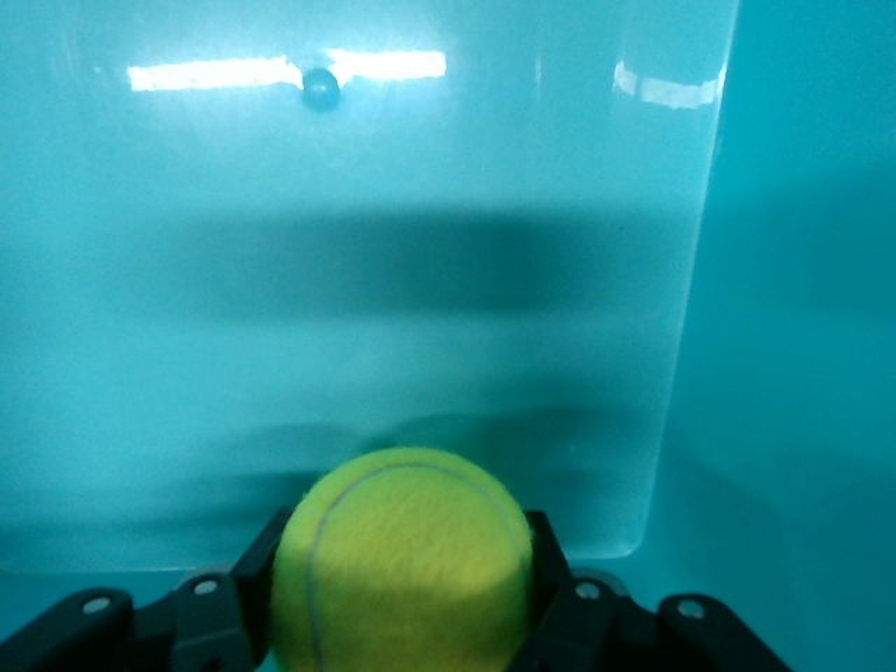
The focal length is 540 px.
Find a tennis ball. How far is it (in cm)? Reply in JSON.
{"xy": [402, 560], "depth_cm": 11.9}
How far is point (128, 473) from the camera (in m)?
0.171
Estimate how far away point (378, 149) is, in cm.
14.9
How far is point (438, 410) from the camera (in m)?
0.176
